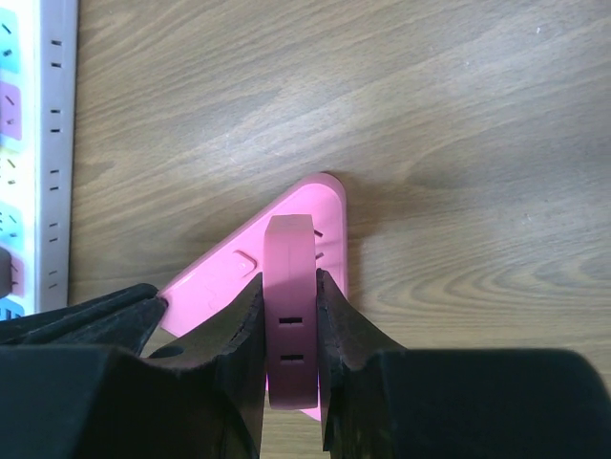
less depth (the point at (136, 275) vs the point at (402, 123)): the point at (402, 123)
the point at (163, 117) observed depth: 10 inches
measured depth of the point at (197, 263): 9 inches
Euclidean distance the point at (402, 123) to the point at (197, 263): 5 inches
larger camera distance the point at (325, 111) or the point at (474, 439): the point at (325, 111)
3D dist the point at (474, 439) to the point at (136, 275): 12 inches
